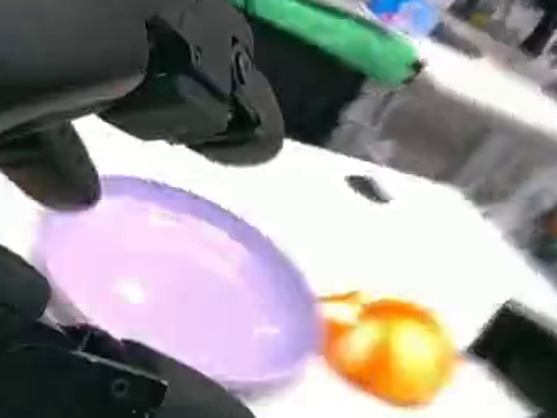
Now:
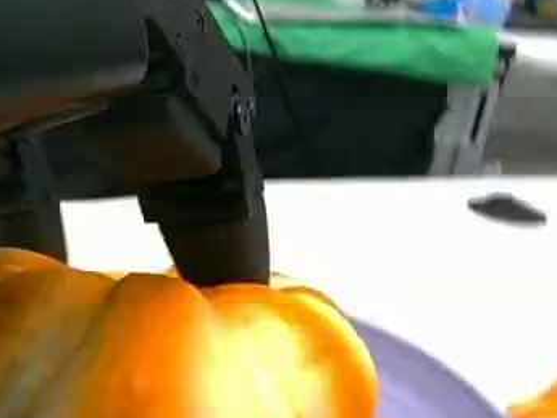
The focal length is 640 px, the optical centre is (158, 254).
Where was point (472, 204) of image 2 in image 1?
[348, 178]
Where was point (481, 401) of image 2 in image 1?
[307, 286]
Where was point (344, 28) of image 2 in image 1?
[305, 4]
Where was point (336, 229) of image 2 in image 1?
[254, 168]
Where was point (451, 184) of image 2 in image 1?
[339, 158]
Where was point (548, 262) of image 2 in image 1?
[377, 230]
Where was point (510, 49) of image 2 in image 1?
[422, 63]
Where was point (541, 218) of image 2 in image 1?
[388, 200]
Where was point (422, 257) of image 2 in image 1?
[303, 203]
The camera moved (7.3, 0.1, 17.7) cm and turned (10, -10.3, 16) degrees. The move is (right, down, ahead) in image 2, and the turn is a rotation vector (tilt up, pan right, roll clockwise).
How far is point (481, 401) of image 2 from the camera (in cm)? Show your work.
In image 1: (307, 286)
Lens distortion: small
Without the rotation = (307, 286) rotated by (-10, 10.3, -16) degrees = (458, 341)
Disparity in y = 341 − 401 = -60 px
Pixels from centre = 341 − 254 = 87 px
Depth = (focal length × move down − pixels from centre × move ahead) ÷ disparity = (640 × 0.1 − 87 × 17.7) ÷ (-60) = (64 − 1539.9) ÷ (-60) = -1475.9 ÷ (-60) = 24.6 cm
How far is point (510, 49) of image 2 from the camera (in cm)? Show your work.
In image 1: (422, 63)
Lens distortion: too large to triangulate
Depth by eye ≈ 87.2 cm
